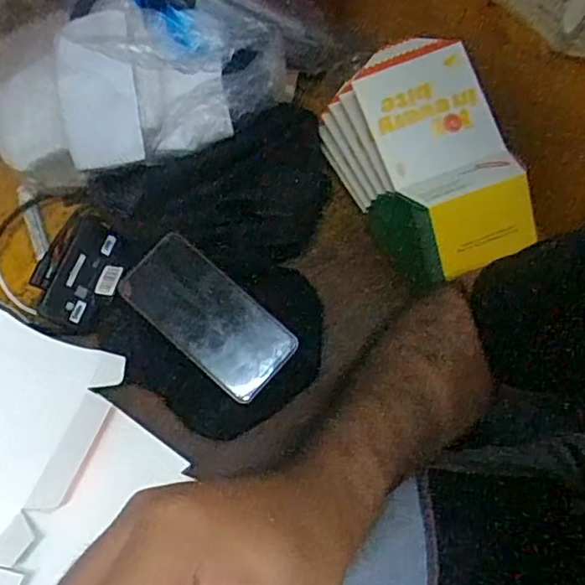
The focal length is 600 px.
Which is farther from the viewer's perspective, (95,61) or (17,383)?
(17,383)

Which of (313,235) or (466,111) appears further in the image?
(313,235)

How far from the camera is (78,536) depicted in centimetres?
48.3

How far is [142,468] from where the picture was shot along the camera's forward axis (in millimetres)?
504

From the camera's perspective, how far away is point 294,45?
25.31 inches

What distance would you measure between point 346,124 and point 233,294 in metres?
0.193

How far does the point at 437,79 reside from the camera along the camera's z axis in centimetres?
54.1

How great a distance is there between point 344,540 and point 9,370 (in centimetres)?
39.6

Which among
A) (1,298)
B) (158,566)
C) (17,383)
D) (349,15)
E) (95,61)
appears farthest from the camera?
(349,15)

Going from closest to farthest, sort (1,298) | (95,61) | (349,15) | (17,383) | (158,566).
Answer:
(158,566)
(95,61)
(17,383)
(1,298)
(349,15)

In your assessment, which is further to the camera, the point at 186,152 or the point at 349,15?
the point at 349,15

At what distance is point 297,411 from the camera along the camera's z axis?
1.780ft

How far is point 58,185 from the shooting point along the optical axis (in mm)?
583

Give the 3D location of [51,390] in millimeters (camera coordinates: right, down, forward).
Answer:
(-215, 88, 532)

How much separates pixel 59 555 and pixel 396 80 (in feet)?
1.618

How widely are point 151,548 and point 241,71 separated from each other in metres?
0.414

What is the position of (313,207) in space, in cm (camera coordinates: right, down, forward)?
(2.2, -8.9, 62.4)

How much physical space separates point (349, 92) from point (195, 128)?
0.481ft

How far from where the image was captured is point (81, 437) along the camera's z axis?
0.509m

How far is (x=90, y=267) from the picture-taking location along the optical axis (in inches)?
22.20

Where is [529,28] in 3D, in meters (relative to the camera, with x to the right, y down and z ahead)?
(0.200, -0.224, 0.505)

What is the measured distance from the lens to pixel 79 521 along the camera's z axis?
486 mm

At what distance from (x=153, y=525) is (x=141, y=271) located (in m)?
0.359
